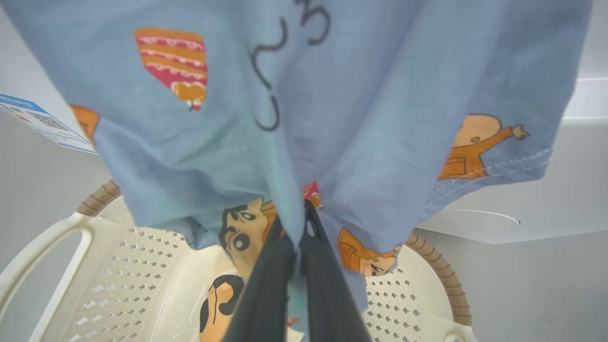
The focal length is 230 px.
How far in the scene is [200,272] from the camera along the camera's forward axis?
25.9 centimetres

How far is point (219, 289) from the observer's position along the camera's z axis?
0.739 ft

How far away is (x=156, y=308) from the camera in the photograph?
23.7 centimetres

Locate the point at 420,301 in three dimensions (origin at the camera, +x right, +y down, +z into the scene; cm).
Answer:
(9.1, 10.8, 18.2)

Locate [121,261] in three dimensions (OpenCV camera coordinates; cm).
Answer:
(-15.5, 8.1, 19.1)

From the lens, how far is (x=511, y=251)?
0.322 meters

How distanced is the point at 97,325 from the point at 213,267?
0.344 feet

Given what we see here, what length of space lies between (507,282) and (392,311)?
219 mm

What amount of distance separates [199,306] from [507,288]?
0.388 metres

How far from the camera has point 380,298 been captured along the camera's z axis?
219 mm

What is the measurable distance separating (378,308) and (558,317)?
29.1cm

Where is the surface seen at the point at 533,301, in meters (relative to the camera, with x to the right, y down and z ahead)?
(0.307, 0.184, 0.297)

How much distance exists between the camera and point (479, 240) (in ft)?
1.027

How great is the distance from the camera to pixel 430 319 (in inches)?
6.91

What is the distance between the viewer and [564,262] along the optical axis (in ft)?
1.066

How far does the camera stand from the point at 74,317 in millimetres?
154

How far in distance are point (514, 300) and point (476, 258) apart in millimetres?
69
